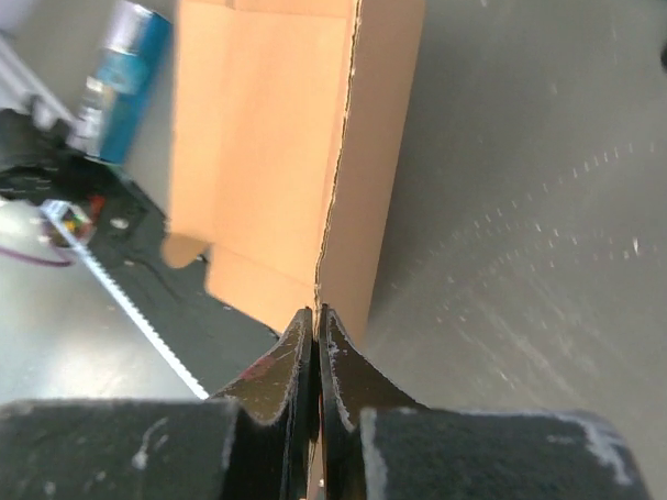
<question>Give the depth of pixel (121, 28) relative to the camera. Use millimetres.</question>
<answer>roughly 502 mm</answer>
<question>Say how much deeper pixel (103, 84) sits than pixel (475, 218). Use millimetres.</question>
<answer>roughly 82 mm</answer>
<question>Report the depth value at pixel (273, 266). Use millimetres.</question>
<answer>roughly 434 mm</answer>
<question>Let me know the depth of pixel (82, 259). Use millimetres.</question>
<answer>roughly 571 mm</answer>
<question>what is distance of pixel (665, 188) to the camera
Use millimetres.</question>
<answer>roughly 377 mm</answer>
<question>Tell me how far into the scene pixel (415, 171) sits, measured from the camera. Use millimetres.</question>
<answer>roughly 442 mm</answer>
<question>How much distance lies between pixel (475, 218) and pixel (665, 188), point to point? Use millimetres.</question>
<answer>roughly 160 mm</answer>
